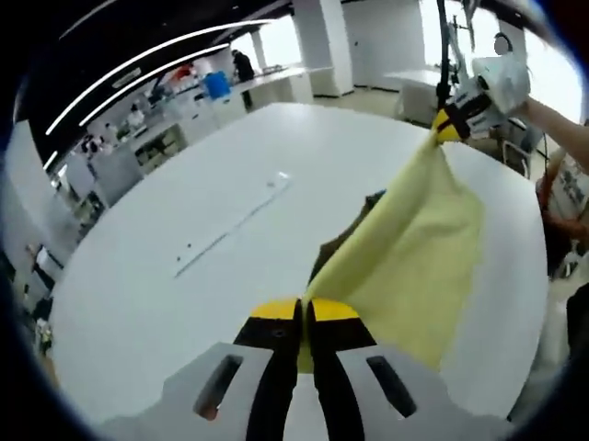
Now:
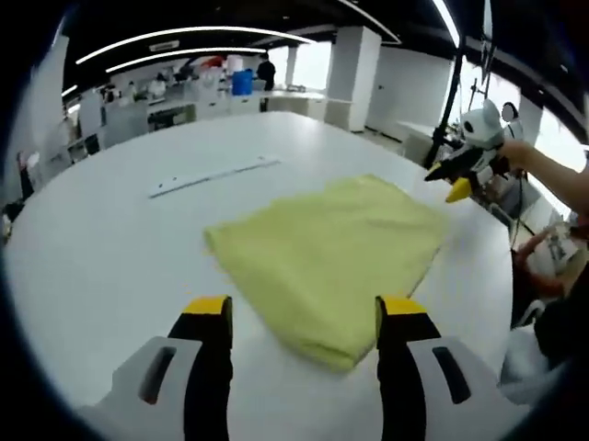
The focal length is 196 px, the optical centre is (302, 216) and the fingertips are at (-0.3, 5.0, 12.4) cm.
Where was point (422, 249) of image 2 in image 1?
[471, 251]
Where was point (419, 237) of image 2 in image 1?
[466, 237]
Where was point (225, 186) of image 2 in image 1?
[248, 237]
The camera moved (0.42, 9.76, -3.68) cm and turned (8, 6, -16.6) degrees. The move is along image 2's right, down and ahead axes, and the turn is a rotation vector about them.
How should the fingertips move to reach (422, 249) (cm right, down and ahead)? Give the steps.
Match in image 1: (471, 251)
Lens distortion: too large to triangulate
Depth ≈ 25.1 cm
Right of the camera ≈ 18.0 cm
Down from the camera ≈ 5.0 cm
From the fingertips = (right, down, depth) − fingertips = (18.0, 5.0, 25.1) − (-0.3, 5.0, 12.4) = (18.3, 0.0, 12.7) cm
If I closed now, would that point be between the fingertips? no
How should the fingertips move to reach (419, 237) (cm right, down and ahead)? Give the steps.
Match in image 1: (466, 237)
Lens distortion: too large to triangulate
Depth ≈ 27.1 cm
Right of the camera ≈ 18.6 cm
Down from the camera ≈ 3.4 cm
From the fingertips = (right, down, depth) − fingertips = (18.6, 3.4, 27.1) − (-0.3, 5.0, 12.4) = (18.9, -1.6, 14.7) cm
If I closed now, would that point be between the fingertips? no
